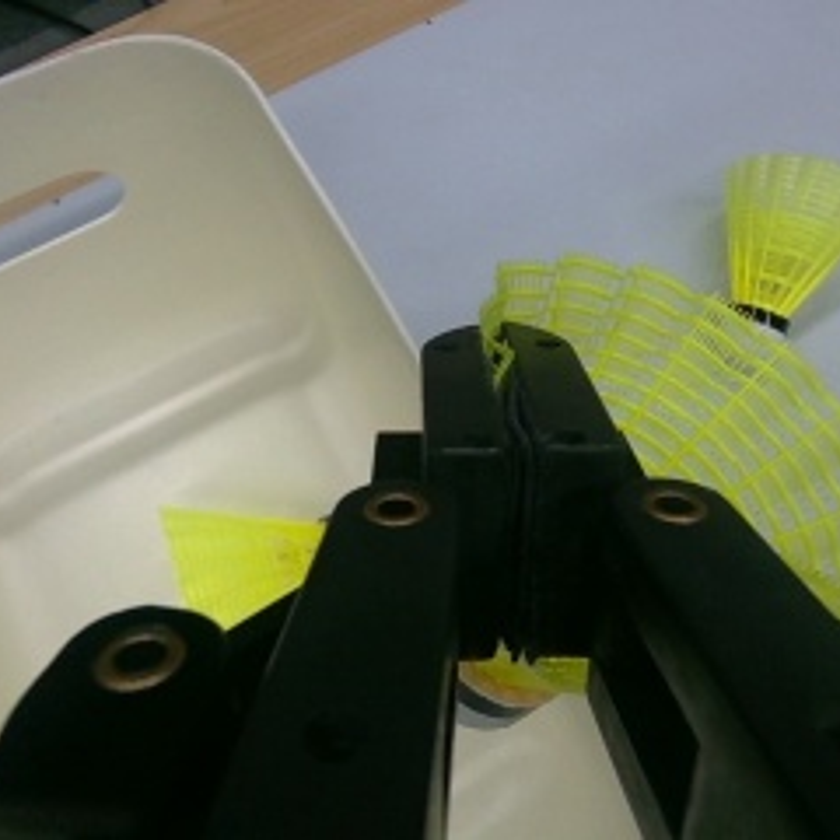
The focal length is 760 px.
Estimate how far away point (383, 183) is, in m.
0.35
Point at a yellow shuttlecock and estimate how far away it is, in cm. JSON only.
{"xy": [806, 204], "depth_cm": 29.2}
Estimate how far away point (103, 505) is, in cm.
30.8
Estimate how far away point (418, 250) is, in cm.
34.4
